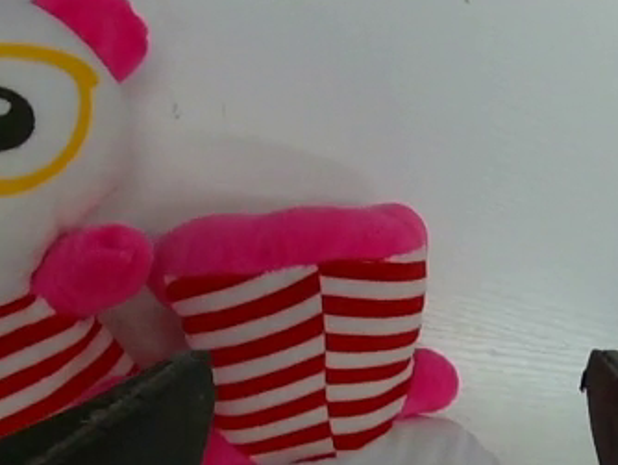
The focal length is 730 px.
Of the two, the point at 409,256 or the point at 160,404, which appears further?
the point at 409,256

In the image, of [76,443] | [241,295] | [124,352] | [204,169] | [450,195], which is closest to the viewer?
[76,443]

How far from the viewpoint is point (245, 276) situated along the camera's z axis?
0.795 ft

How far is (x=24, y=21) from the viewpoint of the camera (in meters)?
0.238

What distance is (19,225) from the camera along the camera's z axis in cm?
22.9

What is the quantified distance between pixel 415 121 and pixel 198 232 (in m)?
0.121

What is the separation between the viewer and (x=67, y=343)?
248 millimetres

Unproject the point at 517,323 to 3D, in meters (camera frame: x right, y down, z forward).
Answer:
(0.099, 0.043, 0.333)

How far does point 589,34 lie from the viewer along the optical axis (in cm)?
34.9

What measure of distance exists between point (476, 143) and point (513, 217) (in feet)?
0.128

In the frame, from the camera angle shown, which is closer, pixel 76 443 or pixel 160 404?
pixel 76 443

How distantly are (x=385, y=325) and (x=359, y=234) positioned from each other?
0.107 ft

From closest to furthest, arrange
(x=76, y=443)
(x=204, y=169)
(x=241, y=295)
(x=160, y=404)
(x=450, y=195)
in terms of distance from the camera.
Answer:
(x=76, y=443), (x=160, y=404), (x=241, y=295), (x=204, y=169), (x=450, y=195)

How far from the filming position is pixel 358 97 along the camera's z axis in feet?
1.059

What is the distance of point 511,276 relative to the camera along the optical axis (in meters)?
0.334

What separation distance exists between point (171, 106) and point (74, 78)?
0.231ft

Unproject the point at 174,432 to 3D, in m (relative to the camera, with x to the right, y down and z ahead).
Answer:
(-0.023, 0.036, 0.131)

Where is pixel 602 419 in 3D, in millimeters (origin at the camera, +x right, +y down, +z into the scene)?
(57, 36, 133)

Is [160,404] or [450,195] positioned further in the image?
[450,195]

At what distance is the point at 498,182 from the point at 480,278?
0.046 m

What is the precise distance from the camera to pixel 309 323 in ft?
0.791

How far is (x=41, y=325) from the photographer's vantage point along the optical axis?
24.1cm

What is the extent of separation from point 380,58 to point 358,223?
107mm
